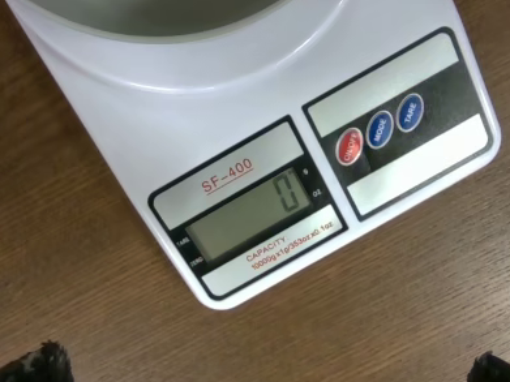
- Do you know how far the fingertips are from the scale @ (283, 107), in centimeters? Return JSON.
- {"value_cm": 11.1}
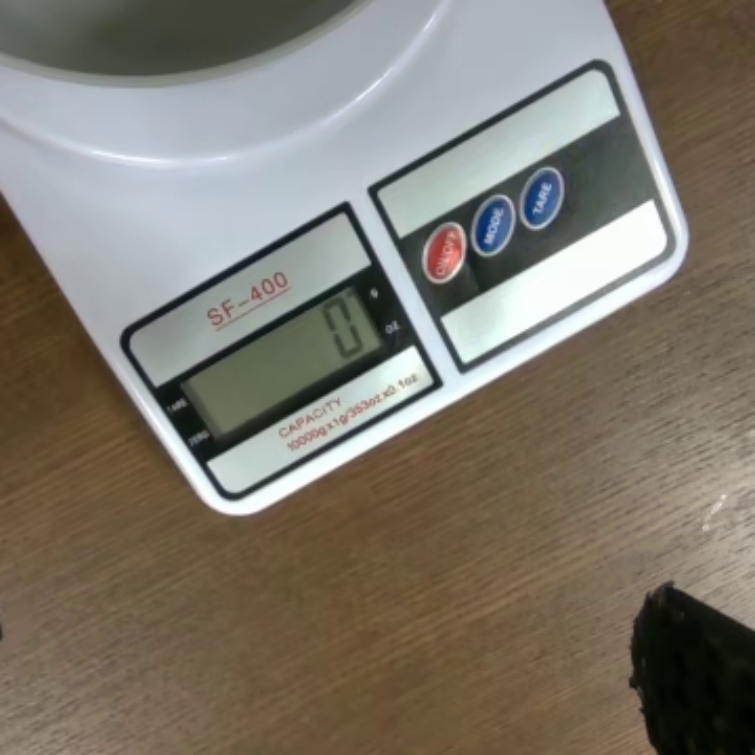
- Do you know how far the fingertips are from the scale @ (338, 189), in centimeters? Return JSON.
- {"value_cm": 11.1}
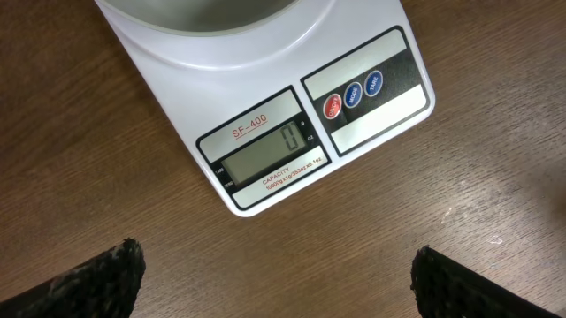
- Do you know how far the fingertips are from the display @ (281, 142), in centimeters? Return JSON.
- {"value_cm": 9.5}
